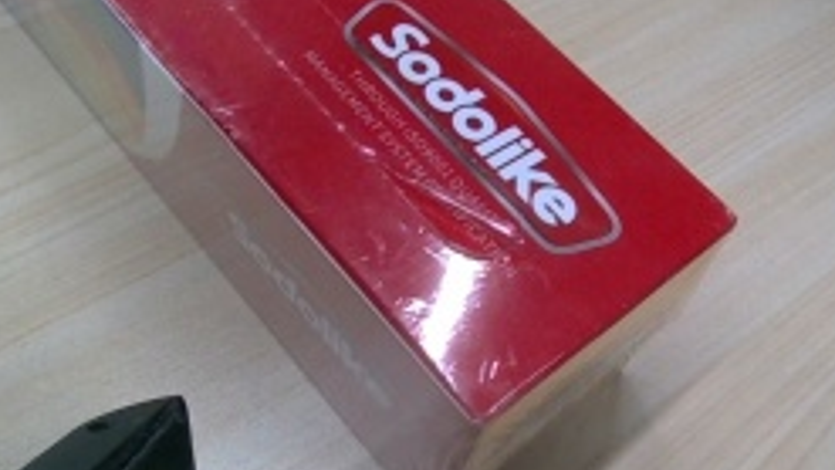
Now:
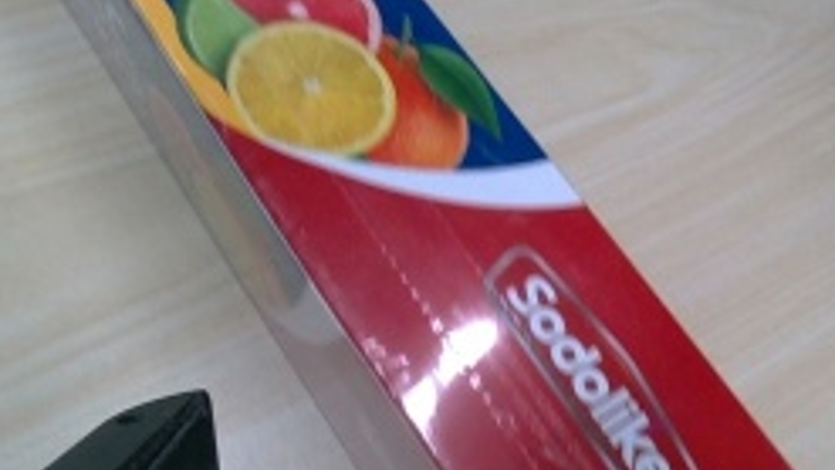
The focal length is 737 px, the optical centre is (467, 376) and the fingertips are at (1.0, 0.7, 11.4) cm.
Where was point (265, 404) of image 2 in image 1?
[151, 260]
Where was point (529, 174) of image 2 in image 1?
out of view
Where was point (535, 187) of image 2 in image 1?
out of view
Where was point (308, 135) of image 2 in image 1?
out of view
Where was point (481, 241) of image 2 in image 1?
out of view
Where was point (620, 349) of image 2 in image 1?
[506, 88]
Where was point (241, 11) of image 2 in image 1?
out of view
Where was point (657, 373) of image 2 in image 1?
[551, 109]
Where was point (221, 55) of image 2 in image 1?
out of view
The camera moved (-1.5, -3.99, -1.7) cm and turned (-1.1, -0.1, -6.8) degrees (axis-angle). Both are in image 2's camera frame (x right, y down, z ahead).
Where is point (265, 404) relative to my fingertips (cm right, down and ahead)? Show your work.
Match in image 1: (151, 260)
Lens distortion: small
With the camera's turn undone = (151, 260) rotated by (1.1, 0.1, 6.8) degrees = (168, 209)
Shift in y = 209 - 404 = -195 px
Pixels from centre = 209 - 376 = -167 px
Depth = (focal length * move down - pixels from centre * move ahead) / shift = (737 * (-3.99) - (-167) * (-1.7)) / (-195) = (-2940.63 - 283.9) / (-195) = -3224.53 / (-195) = 16.5 cm
Right of the camera = (x - centre x) * depth / focal length = (265 - 467) * 16.5 / 737 = -4.5 cm
Down from the camera = (y - centre y) * depth / focal length = (404 - 376) * 16.5 / 737 = 0.6 cm
From the fingertips = (right, down, depth) - fingertips = (-4.5, 0.6, 16.5) - (1.0, 0.7, 11.4) = (-5.5, -0.1, 5.1) cm
Between the fingers? no
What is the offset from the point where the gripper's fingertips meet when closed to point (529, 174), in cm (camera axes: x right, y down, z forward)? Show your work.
Match in image 1: out of view, so can't triangulate
Estimated depth ~ 13.7 cm
Right of the camera = (x - centre x) * depth / focal length = (529 - 467) * 13.7 / 737 = 1.2 cm
Down from the camera = (y - centre y) * depth / focal length = (174 - 376) * 13.7 / 737 = -3.8 cm
From the fingertips = (right, down, depth) - fingertips = (1.2, -3.8, 13.7) - (1.0, 0.7, 11.4) = (0.2, -4.5, 2.3) cm
Between the fingers? no
